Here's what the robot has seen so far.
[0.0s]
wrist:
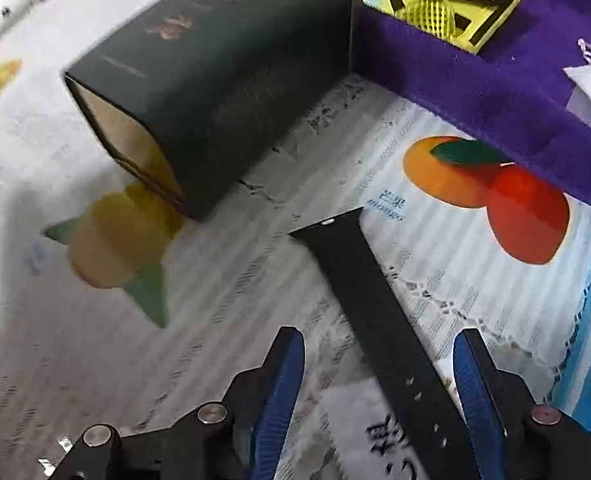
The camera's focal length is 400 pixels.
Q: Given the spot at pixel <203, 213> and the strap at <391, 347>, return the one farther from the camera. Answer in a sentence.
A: That's the spot at pixel <203, 213>.
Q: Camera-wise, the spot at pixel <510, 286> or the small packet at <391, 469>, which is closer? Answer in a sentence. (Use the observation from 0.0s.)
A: The small packet at <391, 469> is nearer the lens.
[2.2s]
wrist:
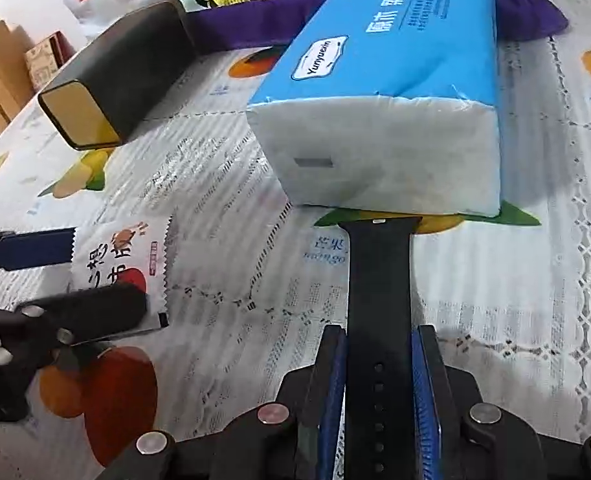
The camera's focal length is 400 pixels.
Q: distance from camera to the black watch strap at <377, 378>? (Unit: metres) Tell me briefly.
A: 0.113 metres, roughly.
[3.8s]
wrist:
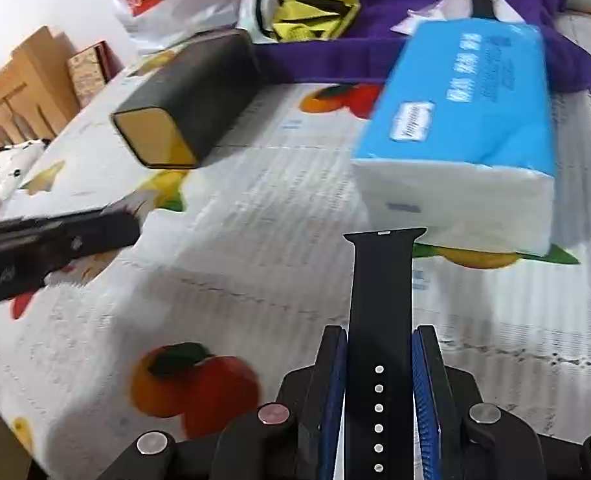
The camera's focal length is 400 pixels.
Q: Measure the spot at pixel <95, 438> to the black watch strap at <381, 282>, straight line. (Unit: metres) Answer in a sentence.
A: The distance is about 0.182 metres.
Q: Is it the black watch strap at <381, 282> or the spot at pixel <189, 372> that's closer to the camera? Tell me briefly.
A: Going with the black watch strap at <381, 282>.
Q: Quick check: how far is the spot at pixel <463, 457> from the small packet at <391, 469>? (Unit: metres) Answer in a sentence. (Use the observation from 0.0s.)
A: They're about 0.025 metres apart.
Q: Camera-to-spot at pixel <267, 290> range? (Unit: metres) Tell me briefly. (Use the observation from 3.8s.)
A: Close to 0.206 metres.
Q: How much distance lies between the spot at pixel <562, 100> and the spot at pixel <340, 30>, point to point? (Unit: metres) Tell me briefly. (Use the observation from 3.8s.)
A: roughly 0.224 metres
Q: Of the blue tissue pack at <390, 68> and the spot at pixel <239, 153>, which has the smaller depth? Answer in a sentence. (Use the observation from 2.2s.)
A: The blue tissue pack at <390, 68> sits closer.
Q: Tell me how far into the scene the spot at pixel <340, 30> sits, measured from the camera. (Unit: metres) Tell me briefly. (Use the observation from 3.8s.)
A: 0.354 metres or so.
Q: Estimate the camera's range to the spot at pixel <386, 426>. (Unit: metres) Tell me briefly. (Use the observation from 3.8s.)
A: Depth: 0.105 metres.
